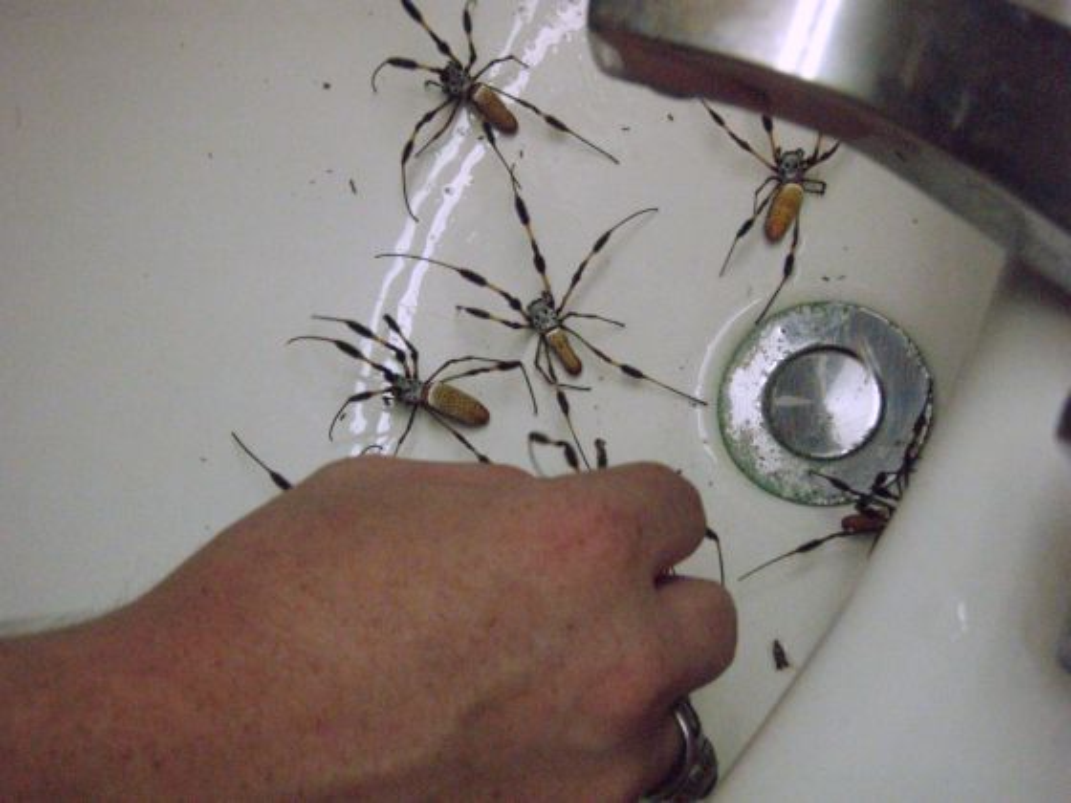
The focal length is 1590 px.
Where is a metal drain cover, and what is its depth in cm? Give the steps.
Position in the image: (823, 400)
Edges: (731, 454), (915, 347)
Size in pixels = √((915 - 731)² + (454 - 347)²) = 213 px
Physical size ≈ 5.7 cm
Depth = focal length × physical size / size in pixels = 1590 × 5.7 / 213 = 42.5 cm
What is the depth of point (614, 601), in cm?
32.5
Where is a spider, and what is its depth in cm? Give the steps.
Position in the image: (549, 316)
Edges: (511, 171), (699, 404)
Size in pixels = √((699 - 511)² + (404 - 171)²) = 299 px
Physical size ≈ 8.5 cm
Depth = focal length × physical size / size in pixels = 1590 × 8.5 / 299 = 45.2 cm
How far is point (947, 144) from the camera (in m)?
0.264
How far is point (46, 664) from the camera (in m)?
0.326
